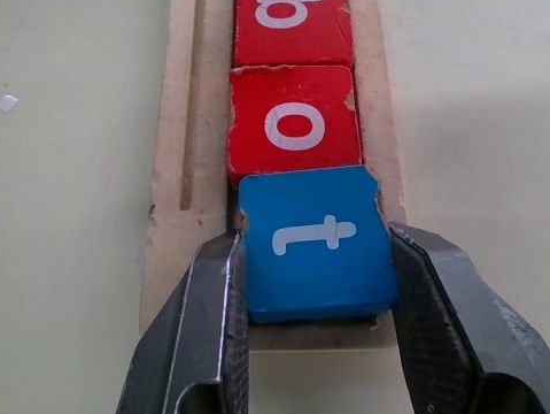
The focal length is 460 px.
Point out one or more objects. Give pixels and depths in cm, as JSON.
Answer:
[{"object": "pale wooden tray", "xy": [165, 165], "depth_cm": 11.5}]

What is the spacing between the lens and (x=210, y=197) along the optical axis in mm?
113

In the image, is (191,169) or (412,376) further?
(191,169)

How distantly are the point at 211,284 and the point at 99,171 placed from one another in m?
0.061

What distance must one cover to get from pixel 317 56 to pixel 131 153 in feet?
0.180

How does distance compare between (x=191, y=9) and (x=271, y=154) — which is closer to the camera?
(x=271, y=154)

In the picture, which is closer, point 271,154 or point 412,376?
point 412,376

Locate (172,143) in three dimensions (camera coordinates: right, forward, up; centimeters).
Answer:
(-2.7, 11.8, 1.7)

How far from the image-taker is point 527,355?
60 mm

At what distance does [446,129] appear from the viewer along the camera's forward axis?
0.411 ft

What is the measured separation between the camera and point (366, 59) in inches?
5.10

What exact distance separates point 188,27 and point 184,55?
1.1 cm

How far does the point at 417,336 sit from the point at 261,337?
3.7 cm

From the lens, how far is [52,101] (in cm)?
12.8

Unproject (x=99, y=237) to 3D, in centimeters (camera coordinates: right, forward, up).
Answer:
(-4.4, 11.1, -0.8)

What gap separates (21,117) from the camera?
126 mm

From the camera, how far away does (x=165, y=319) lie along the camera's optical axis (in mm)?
67

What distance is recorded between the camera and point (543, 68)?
13.6cm
